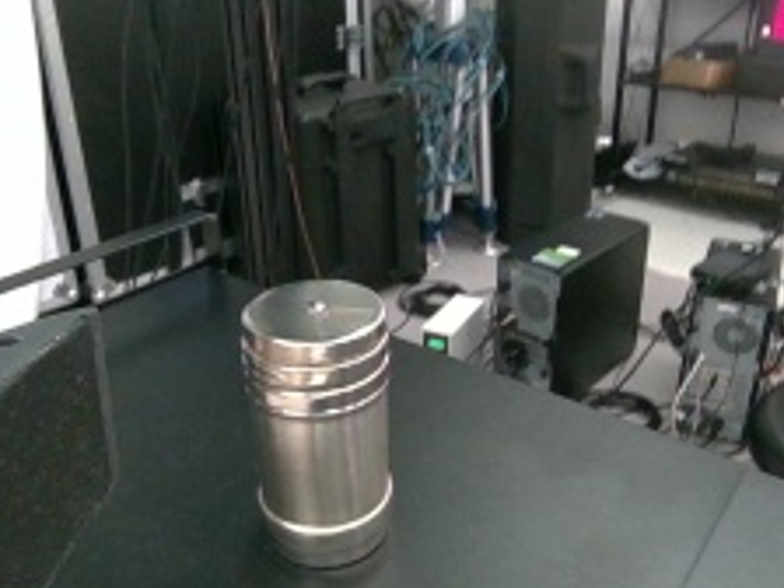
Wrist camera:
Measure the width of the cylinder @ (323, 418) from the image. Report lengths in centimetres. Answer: 3.7cm.
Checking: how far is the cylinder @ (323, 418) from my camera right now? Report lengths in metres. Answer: 0.207m.
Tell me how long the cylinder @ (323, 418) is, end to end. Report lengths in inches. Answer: 3.4in.
